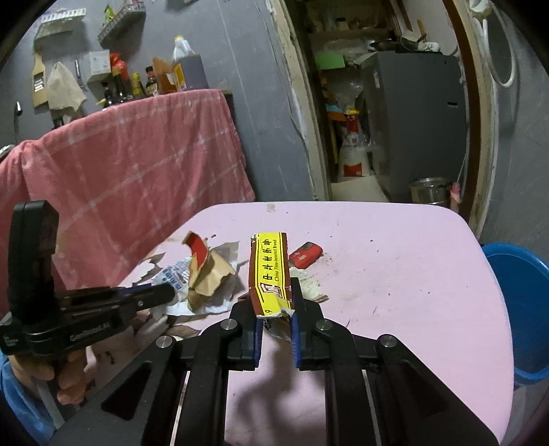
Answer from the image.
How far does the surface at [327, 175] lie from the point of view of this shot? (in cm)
Somewhere near 76.8 cm.

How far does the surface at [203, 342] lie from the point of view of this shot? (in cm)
Somewhere near 6.8 cm.

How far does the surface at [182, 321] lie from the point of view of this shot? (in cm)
Somewhere near 17.6 cm.

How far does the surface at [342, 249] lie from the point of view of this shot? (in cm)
Somewhere near 21.6 cm.

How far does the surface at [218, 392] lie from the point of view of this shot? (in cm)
Somewhere near 4.5 cm.

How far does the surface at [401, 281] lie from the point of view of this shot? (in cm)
Somewhere near 15.8 cm.

